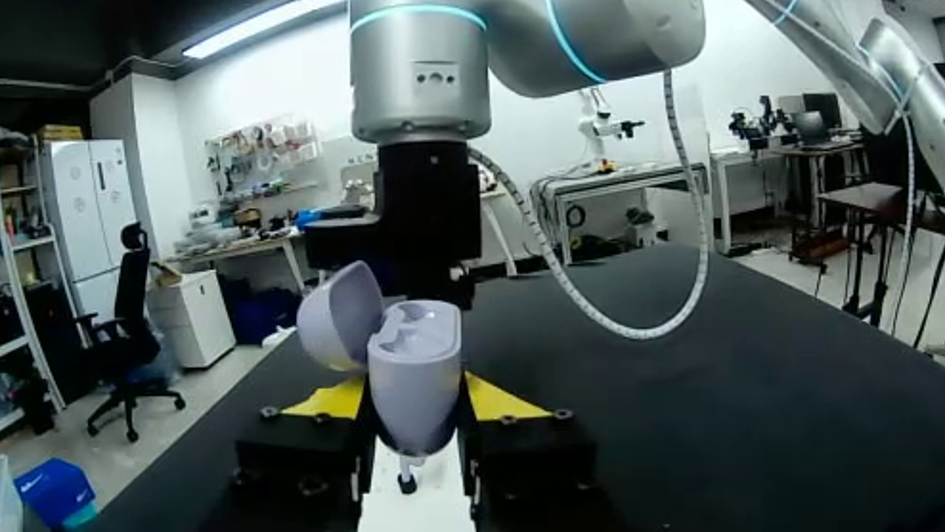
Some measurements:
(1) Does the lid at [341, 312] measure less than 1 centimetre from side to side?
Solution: no
